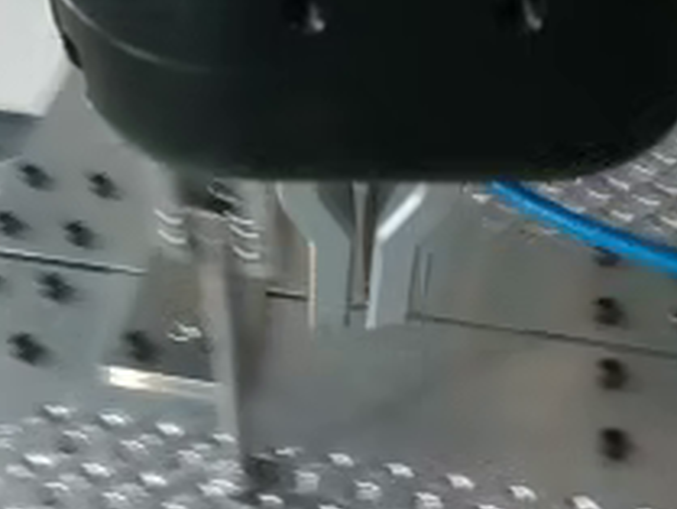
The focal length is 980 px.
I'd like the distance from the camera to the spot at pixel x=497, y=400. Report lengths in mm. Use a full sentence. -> The spot at pixel x=497, y=400 appears at a camera distance of 354 millimeters.
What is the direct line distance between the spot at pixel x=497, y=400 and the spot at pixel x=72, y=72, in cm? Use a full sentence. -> The 3D distance between the spot at pixel x=497, y=400 and the spot at pixel x=72, y=72 comes to 26.2 centimeters.
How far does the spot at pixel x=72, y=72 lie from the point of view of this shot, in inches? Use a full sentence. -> The estimated depth of the spot at pixel x=72, y=72 from the camera is 18.7 inches.
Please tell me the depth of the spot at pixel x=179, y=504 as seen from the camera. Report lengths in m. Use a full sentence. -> In camera coordinates, the spot at pixel x=179, y=504 has a depth of 0.321 meters.
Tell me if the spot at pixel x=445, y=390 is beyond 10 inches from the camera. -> yes
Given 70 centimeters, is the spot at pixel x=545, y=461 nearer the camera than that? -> yes
